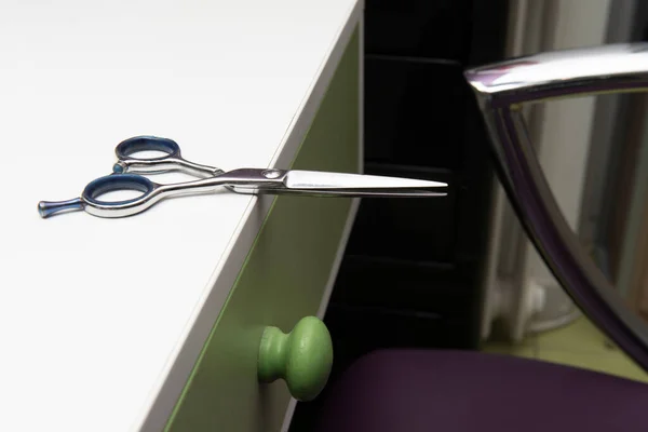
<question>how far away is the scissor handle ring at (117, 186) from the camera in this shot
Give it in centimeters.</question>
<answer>46.4 cm.</answer>
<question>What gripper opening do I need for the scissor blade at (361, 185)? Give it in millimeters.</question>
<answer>9 mm.</answer>
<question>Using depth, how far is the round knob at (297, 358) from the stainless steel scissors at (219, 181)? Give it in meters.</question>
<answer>0.075 m.</answer>
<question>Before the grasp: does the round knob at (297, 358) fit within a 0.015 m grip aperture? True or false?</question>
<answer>False.</answer>
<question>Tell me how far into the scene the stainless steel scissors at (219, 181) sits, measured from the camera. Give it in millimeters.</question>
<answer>451 mm.</answer>
